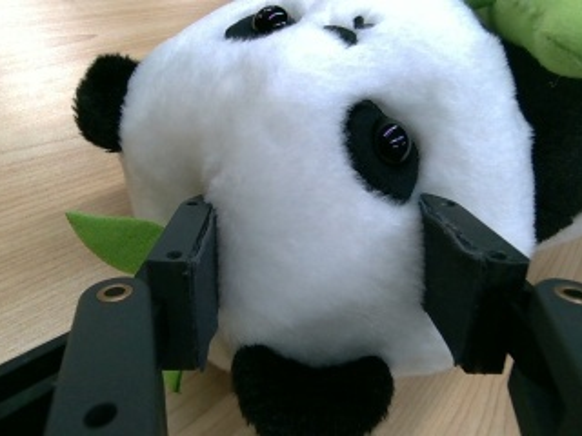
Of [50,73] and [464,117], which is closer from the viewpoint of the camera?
[464,117]

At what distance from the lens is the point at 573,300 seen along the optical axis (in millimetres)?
62

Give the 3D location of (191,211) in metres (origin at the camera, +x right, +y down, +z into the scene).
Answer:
(-0.022, -0.001, 0.087)

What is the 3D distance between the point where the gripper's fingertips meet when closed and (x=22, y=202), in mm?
117

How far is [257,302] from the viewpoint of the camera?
0.09 m

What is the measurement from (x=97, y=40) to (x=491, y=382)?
264 millimetres

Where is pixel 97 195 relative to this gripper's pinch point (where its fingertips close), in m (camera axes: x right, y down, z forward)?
(-0.087, -0.012, 0.050)

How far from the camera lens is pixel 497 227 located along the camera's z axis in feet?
0.31

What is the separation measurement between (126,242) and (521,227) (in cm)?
11.0

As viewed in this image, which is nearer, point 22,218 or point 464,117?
point 464,117

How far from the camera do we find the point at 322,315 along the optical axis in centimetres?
8.2

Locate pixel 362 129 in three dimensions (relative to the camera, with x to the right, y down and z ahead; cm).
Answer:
(1.5, -1.9, 8.5)

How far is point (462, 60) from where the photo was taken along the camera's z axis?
0.10 meters

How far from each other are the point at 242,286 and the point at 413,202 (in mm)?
42

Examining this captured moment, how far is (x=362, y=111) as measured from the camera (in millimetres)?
85

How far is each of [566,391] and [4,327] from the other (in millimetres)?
147

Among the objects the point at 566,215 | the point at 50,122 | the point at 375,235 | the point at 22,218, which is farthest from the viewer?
the point at 50,122

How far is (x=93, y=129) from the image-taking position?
0.359 ft

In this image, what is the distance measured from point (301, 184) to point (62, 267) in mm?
103

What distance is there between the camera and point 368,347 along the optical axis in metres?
0.09

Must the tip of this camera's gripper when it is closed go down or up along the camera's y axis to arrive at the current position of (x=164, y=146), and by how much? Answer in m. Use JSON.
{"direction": "up", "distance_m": 0.020}

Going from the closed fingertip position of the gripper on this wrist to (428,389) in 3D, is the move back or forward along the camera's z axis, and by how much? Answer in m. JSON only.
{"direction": "forward", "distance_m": 0.045}

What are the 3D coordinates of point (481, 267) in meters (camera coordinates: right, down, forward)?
(0.031, 0.008, 0.065)

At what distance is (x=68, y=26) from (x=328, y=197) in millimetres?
217

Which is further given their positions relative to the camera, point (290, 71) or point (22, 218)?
point (22, 218)

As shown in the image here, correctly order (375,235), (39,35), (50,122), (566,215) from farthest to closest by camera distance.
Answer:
(39,35), (50,122), (566,215), (375,235)

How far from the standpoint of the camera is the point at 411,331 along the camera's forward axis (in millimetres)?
89
